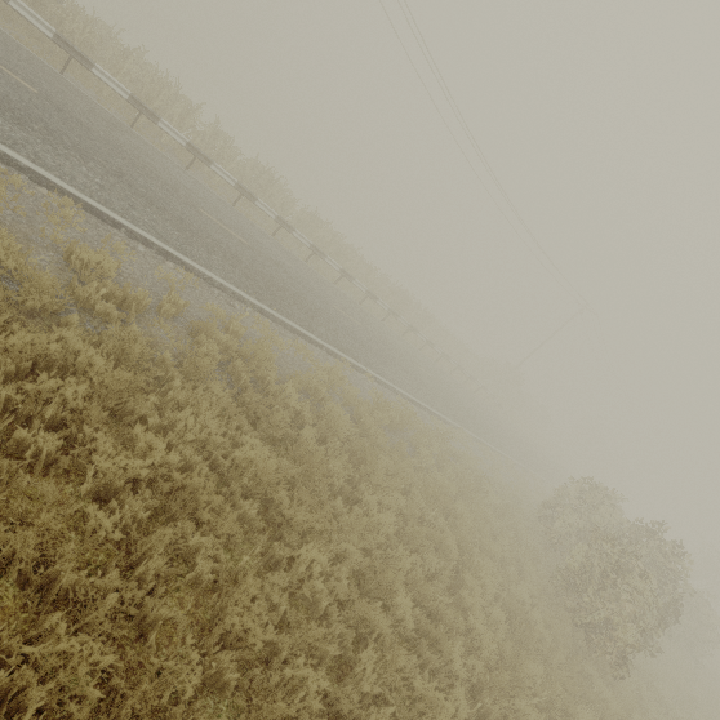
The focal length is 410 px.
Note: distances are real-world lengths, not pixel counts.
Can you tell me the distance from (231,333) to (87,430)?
169 inches

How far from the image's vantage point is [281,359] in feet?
31.4

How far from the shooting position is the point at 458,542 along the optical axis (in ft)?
29.8

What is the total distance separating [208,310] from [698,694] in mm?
21757

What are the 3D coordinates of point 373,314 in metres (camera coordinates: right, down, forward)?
(0.76, -2.54, 23.31)

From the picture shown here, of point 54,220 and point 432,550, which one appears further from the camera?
point 432,550

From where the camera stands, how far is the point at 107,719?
9.25ft

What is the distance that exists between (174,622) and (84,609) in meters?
0.83

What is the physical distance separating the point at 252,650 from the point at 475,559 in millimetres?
6278

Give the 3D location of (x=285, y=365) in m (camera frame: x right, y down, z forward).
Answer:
(-1.71, 0.15, 9.47)

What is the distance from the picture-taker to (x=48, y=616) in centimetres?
299

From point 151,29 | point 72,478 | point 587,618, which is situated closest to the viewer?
point 72,478

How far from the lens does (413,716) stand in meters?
4.95

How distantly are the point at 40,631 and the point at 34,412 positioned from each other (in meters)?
2.05

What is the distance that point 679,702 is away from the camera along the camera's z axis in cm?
1308

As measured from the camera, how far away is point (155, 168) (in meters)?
11.7

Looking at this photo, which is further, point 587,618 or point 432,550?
point 587,618

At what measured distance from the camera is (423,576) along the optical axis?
753cm

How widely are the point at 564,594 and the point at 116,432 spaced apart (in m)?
12.7

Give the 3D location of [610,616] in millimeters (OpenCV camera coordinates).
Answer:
(6176, 6319, 10119)

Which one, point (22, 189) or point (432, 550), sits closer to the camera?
point (22, 189)

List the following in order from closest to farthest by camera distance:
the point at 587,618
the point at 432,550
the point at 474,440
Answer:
the point at 432,550 < the point at 587,618 < the point at 474,440
